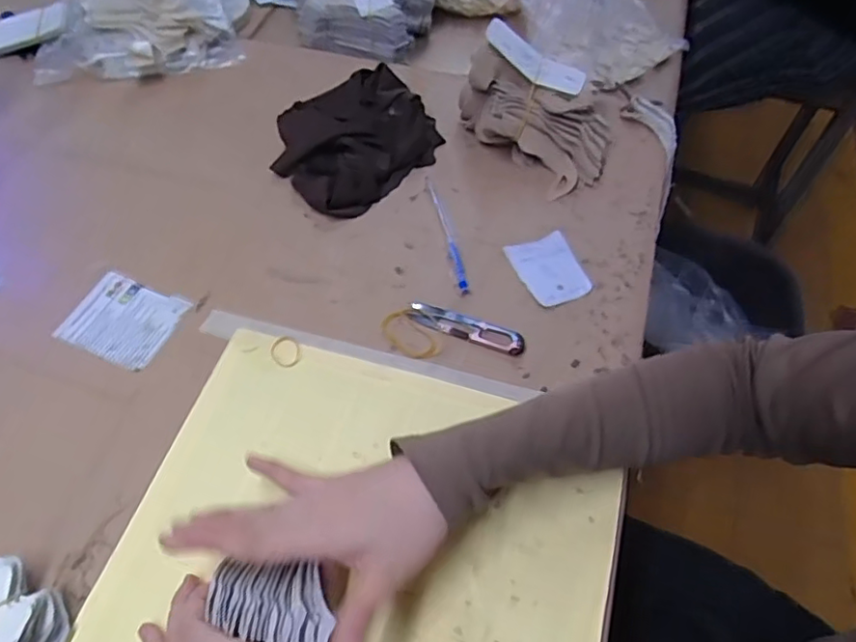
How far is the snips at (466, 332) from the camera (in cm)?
49.3
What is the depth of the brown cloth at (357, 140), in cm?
59.8
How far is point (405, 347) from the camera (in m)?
0.485
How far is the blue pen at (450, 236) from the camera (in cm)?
54.5
